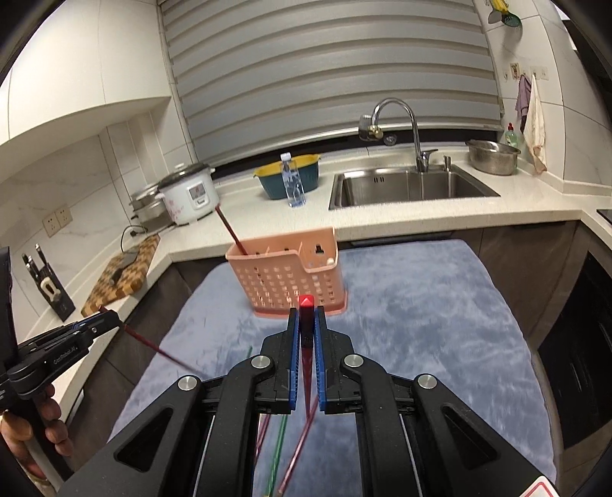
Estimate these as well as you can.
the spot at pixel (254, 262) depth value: 378 mm
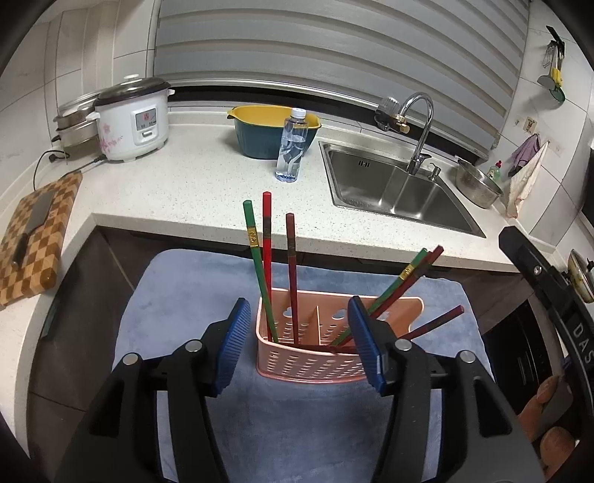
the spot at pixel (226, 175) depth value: 521 mm
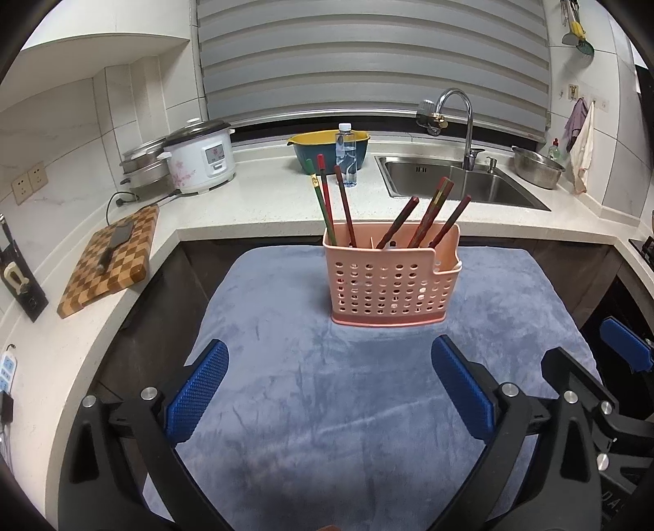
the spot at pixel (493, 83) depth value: 712 mm
